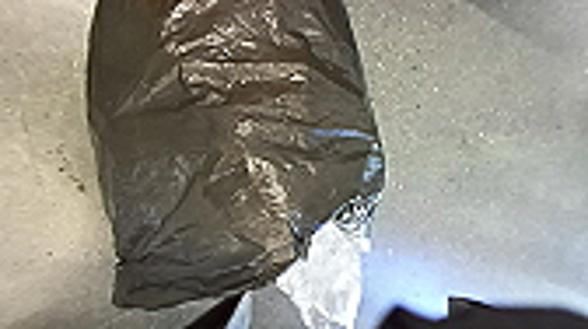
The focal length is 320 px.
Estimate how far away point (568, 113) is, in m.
0.899
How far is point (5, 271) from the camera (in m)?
0.334
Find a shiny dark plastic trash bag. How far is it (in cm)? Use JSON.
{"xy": [232, 127], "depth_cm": 21.4}
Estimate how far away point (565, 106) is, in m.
0.883
